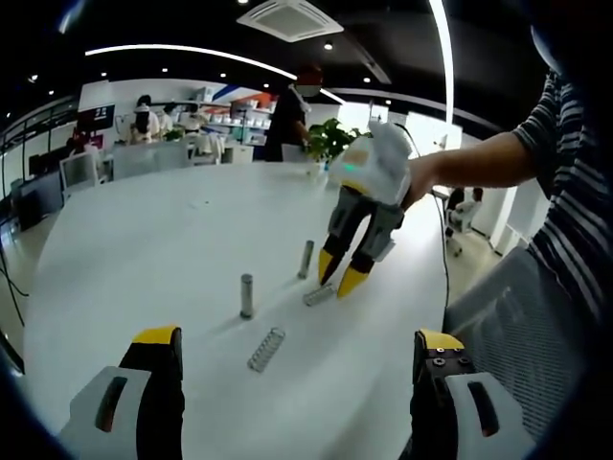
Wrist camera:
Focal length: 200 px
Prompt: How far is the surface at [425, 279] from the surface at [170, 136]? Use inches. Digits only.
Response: 134.0

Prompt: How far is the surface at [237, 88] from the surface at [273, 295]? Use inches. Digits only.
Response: 220.5

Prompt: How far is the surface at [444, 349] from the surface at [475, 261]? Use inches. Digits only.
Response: 152.0

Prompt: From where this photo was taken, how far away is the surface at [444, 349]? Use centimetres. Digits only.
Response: 7.2

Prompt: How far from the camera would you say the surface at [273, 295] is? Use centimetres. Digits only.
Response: 25.2

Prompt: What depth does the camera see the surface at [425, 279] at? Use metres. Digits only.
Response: 0.338

